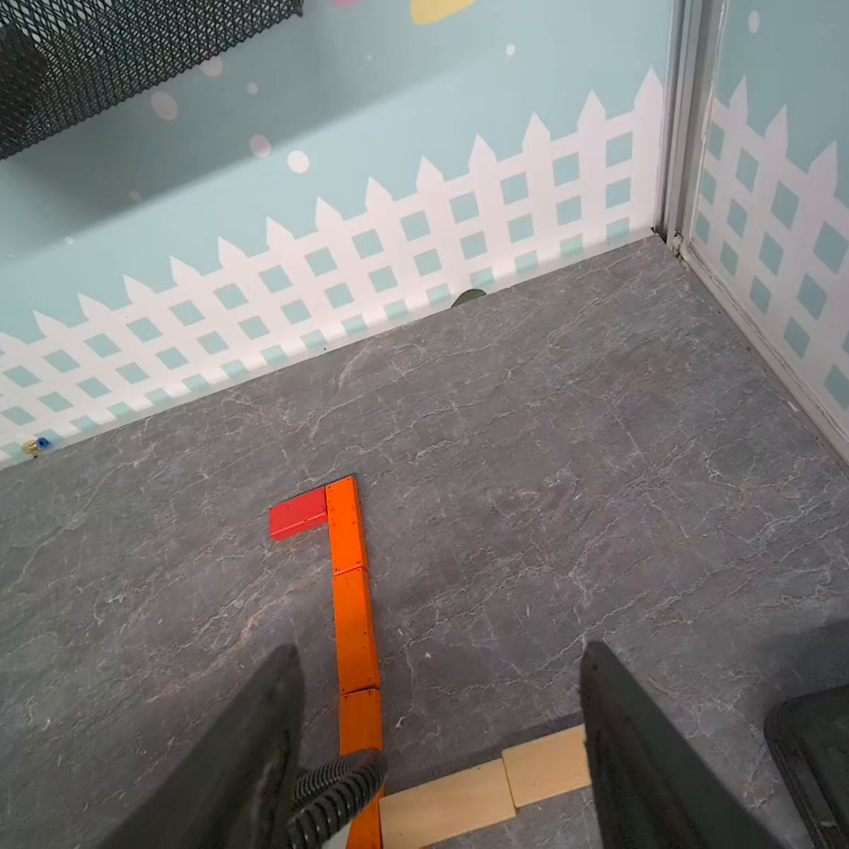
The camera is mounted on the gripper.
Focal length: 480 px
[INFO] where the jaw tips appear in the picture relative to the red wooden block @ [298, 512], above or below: below
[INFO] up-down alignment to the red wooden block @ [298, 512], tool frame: down: 21.1 cm
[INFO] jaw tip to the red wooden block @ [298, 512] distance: 41.3 cm
